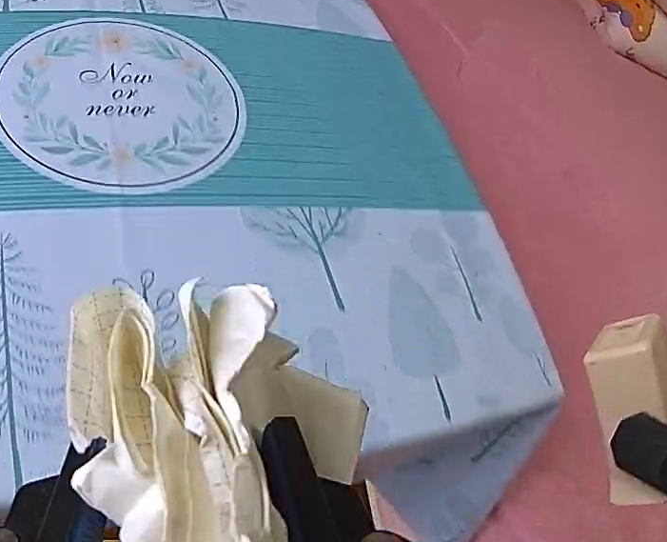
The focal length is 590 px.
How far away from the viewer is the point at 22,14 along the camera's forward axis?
16.68 inches

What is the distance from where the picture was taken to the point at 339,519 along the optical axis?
0.087m

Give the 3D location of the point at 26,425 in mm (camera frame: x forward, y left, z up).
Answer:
(267, 157, -82)

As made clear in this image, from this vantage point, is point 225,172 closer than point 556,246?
Yes

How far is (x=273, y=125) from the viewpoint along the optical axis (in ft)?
1.516

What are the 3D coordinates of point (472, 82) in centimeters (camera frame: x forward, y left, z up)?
(92.1, -24.2, 30.5)

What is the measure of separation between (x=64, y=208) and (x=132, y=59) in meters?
0.168

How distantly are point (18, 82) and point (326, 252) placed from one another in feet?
0.875

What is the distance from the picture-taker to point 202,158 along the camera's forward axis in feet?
1.352

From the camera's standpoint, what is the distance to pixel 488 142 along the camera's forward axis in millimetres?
841

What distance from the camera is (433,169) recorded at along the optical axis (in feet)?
1.695

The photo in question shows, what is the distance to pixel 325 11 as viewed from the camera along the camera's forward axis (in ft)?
1.964

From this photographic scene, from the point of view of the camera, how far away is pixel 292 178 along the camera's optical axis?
1.436 feet

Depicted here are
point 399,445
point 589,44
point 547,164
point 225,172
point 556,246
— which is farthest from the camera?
point 589,44

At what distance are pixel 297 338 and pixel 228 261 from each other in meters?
0.067

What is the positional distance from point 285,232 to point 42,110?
199 mm

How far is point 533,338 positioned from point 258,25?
0.379 meters

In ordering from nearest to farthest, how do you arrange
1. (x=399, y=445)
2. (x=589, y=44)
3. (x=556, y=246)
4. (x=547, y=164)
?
(x=399, y=445) → (x=556, y=246) → (x=547, y=164) → (x=589, y=44)

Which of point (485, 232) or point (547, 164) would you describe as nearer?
point (485, 232)

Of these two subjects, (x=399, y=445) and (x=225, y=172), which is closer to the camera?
(x=399, y=445)

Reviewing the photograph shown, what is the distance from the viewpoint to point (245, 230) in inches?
15.52

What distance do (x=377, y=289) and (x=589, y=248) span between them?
0.544 metres

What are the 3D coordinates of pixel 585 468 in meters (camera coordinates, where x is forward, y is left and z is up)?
(0.611, -0.305, -0.217)
